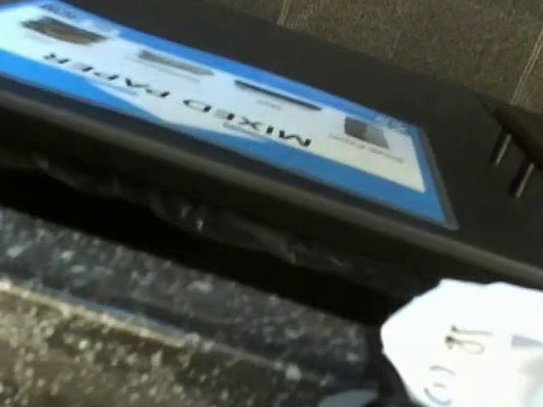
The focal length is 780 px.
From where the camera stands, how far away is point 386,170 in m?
0.416

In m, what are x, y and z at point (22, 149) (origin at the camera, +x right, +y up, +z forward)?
(-0.115, 0.024, 0.366)

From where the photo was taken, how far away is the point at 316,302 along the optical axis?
1.253 ft

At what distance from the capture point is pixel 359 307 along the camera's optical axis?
0.378 meters

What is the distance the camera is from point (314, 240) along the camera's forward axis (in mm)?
358

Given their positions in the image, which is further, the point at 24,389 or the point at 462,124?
the point at 462,124

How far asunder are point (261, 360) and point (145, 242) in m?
0.227

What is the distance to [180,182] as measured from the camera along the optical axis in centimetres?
35.2

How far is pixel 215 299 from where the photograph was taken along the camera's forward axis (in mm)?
191

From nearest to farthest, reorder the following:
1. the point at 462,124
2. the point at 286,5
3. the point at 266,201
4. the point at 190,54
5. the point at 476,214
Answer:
the point at 266,201
the point at 476,214
the point at 190,54
the point at 462,124
the point at 286,5

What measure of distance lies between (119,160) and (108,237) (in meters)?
0.060

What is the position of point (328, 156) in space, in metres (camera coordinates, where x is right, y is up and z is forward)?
(0.030, 0.024, 0.407)

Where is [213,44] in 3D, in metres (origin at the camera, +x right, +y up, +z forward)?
(-0.045, 0.122, 0.617)

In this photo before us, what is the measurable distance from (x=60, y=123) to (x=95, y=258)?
0.559 ft

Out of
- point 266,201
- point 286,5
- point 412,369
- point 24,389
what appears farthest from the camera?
point 286,5

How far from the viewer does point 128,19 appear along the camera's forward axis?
1.967ft

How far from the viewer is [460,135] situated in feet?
1.951

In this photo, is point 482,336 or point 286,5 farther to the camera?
point 286,5

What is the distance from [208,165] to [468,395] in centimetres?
23.0

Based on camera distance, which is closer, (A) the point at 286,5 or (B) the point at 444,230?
(B) the point at 444,230

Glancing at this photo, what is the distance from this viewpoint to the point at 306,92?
1.798 ft

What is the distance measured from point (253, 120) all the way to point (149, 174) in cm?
9.4
